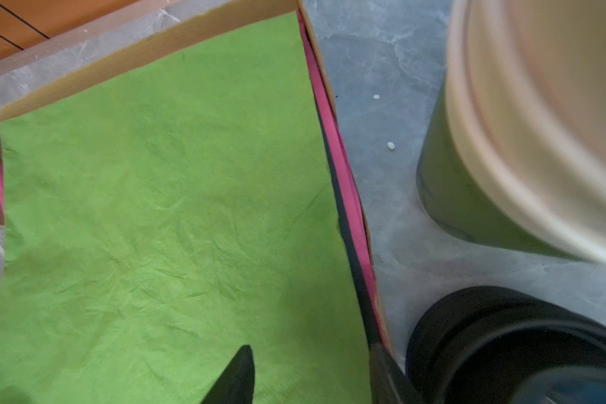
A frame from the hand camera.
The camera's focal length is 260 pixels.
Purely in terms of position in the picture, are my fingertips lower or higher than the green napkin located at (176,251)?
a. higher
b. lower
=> b
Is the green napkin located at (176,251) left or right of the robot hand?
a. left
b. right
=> a
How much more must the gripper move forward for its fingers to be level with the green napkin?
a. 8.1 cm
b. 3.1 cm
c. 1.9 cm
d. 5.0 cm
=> d
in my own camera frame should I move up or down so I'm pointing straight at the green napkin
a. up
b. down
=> a
